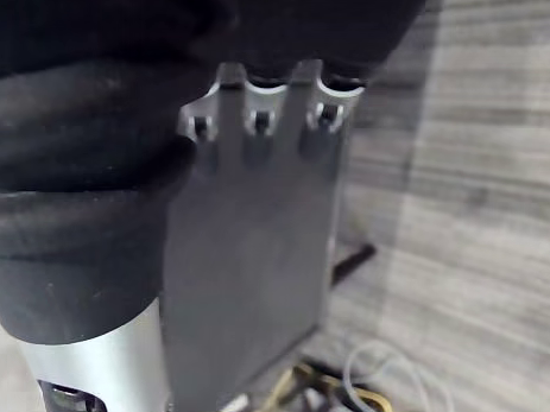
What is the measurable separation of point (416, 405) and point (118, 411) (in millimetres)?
862

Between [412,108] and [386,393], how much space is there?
0.606 meters

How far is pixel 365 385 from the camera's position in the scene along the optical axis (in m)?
0.849

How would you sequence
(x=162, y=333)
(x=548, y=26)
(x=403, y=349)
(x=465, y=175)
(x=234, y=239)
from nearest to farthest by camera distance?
(x=162, y=333), (x=234, y=239), (x=548, y=26), (x=465, y=175), (x=403, y=349)

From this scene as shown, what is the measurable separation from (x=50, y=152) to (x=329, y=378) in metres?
0.932

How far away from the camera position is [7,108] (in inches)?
1.59

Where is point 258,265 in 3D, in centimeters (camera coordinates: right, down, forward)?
(-2.0, 6.7, 40.3)

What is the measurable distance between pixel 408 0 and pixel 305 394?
98.2 centimetres

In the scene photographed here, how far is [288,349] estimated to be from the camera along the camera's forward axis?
1.716ft

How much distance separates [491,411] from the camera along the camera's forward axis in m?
0.702

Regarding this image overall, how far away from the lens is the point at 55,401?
0.072 metres

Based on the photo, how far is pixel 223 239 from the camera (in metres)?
0.347

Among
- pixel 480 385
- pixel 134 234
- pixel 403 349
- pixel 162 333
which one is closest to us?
pixel 134 234

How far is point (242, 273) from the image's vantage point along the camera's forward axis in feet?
1.265

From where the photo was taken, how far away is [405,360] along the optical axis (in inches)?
30.44

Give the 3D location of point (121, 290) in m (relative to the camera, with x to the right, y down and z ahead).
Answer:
(-0.030, 0.017, 0.066)

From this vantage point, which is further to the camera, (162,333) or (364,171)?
(364,171)

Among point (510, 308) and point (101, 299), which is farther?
point (510, 308)

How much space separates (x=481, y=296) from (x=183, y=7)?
728 mm

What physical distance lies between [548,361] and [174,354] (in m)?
0.613

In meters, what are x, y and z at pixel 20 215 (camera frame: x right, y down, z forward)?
(-0.038, 0.001, 0.048)

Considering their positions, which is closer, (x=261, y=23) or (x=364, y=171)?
(x=261, y=23)

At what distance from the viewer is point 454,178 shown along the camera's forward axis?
2.067 feet
